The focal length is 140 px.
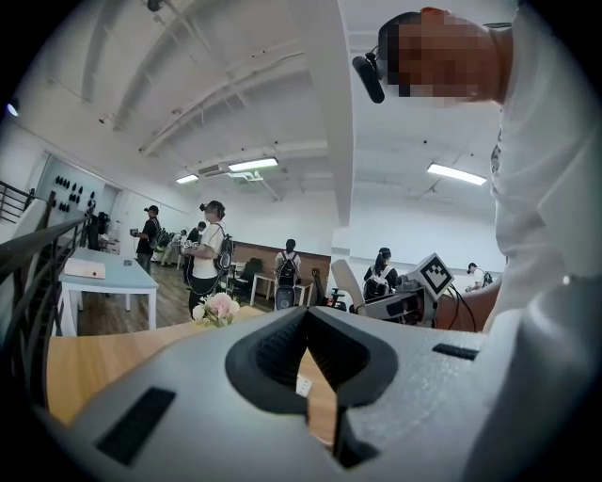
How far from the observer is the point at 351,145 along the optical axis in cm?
99.1

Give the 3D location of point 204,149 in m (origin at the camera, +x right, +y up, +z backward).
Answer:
(-2.506, 2.269, -2.822)

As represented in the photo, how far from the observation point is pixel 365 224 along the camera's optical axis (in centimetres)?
317.5

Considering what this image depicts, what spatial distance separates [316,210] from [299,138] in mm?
1759

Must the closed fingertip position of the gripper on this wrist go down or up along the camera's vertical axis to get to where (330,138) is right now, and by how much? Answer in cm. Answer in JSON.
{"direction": "up", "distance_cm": 83.4}

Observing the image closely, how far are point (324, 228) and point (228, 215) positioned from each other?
3.186 m

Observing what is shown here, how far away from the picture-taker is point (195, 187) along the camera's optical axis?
4771mm

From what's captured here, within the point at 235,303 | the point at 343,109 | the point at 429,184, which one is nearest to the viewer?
the point at 235,303

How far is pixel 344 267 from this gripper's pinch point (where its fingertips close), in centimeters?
16.8

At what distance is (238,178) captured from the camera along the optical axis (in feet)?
11.533

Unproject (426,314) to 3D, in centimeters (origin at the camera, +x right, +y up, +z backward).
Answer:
(20.3, -12.6, -17.3)

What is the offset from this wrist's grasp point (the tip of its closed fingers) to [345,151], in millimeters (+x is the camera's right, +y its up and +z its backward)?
(348, 793, -954)

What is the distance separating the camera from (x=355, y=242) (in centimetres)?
317.3

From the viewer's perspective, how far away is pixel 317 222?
140.25 inches

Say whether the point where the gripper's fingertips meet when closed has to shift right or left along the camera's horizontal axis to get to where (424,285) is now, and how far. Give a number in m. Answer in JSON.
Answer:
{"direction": "right", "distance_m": 0.196}

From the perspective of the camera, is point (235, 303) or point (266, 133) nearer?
point (235, 303)

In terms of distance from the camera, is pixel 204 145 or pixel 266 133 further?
pixel 204 145

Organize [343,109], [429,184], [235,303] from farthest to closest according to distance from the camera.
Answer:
[429,184] > [343,109] > [235,303]

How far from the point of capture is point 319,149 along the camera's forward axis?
2415 millimetres

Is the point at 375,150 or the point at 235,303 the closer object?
the point at 235,303

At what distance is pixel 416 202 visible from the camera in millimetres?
2909

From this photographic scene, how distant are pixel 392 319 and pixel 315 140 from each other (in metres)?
2.922

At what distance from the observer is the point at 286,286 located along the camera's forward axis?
7.325 ft

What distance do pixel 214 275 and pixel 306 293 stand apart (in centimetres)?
240.7

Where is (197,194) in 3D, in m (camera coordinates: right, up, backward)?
(-4.345, 1.807, -4.880)

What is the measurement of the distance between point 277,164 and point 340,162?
5.353ft

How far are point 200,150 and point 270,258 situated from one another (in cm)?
344.2
